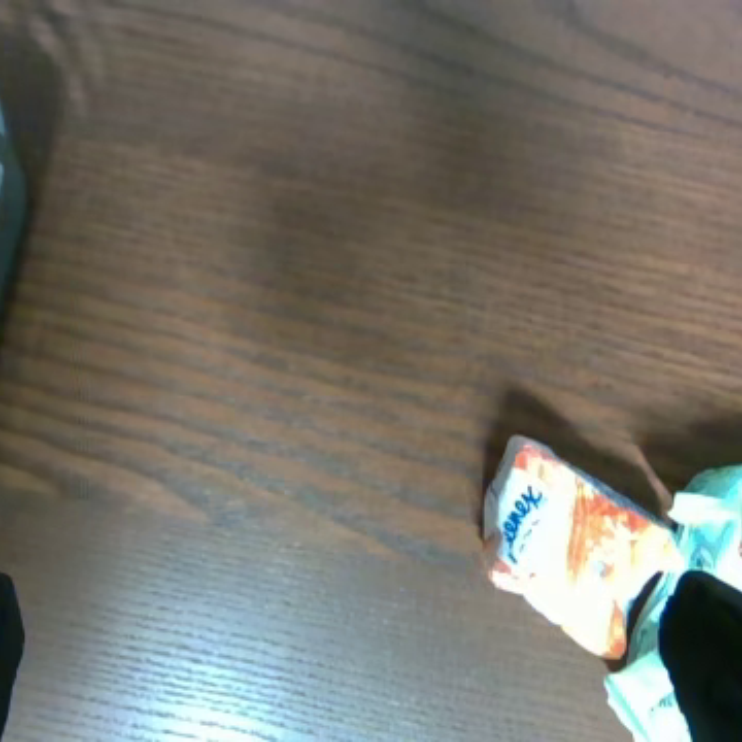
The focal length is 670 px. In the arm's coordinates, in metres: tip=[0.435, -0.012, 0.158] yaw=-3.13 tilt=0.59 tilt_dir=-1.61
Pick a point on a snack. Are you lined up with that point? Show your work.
Snack: pixel (578, 547)
Where the gripper would land: (320, 517)
Gap right in the picture ≈ 0.083 m
Gap up in the picture ≈ -0.006 m
Picture right, in the arm's axes = (cos(yaw), sin(yaw)) = (cos(-3.13), sin(-3.13)) = (-1.000, -0.012)
Picture up, in the arm's axes = (-sin(yaw), cos(yaw)) = (0.012, -1.000)
Move = gap right * picture right + gap up * picture up = 0.083 * (-1.000, -0.012) + (-0.006) * (0.012, -1.000) = (-0.083, 0.005) m
Target = tip + move = (0.435, -0.012) + (-0.083, 0.005) = (0.352, -0.007) m
Length of the move = sqrt((-0.083)^2 + 0.005^2) = 0.083 m
Lined up (within 0.02 m)? 0.083 >= 0.02, so no
